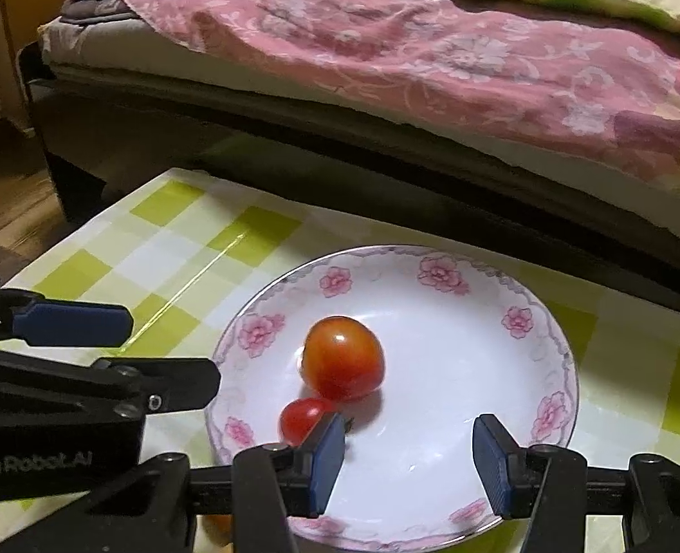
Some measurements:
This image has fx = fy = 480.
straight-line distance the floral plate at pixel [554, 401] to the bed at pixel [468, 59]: 19.1 cm
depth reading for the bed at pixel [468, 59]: 24.6 cm
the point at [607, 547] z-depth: 16.6 cm
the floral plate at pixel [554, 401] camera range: 20.4 cm
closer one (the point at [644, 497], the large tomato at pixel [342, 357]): the point at [644, 497]
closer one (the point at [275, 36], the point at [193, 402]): the point at [193, 402]
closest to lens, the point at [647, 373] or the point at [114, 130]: the point at [647, 373]
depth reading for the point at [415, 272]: 28.7 cm
